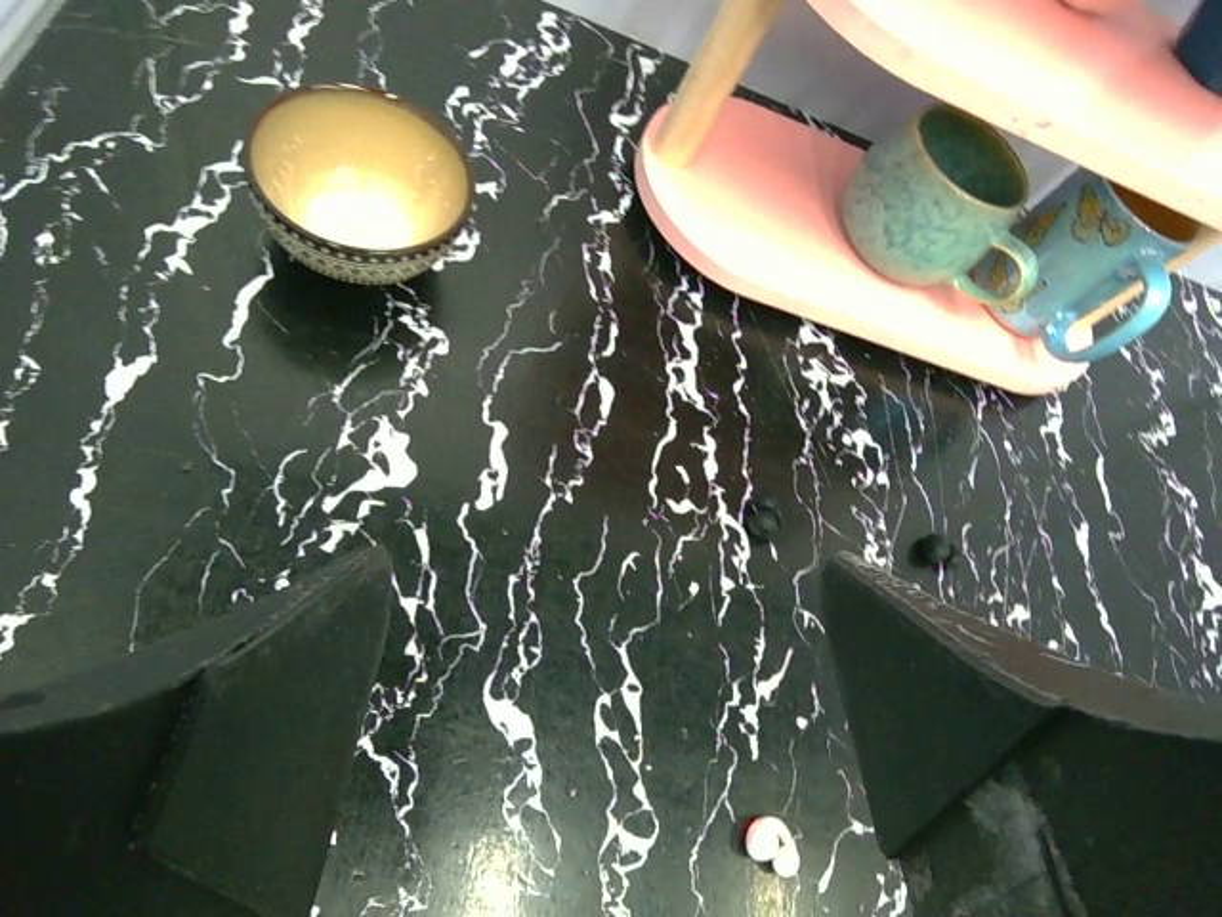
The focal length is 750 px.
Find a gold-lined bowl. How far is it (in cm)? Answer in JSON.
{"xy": [363, 186], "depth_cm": 39.8}
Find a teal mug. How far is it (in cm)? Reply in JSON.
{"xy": [936, 195], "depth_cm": 46.1}
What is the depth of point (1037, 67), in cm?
37.9
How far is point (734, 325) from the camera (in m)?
0.499
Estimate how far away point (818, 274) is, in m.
0.506
